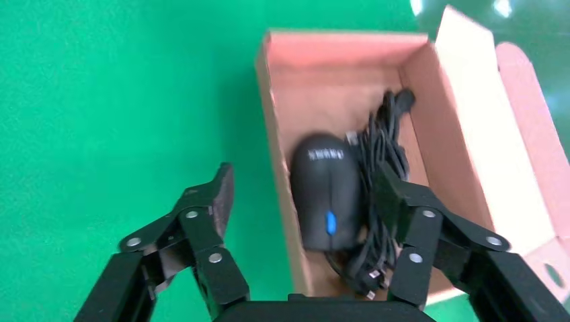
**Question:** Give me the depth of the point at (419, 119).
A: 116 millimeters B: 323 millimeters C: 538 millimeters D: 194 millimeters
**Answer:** B

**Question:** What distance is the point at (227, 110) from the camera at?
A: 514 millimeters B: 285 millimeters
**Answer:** B

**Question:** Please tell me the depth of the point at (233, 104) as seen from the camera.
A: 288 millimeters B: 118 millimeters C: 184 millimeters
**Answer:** A

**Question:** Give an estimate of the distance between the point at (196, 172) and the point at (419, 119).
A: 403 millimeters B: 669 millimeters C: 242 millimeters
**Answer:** C

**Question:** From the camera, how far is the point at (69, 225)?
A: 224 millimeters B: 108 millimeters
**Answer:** A

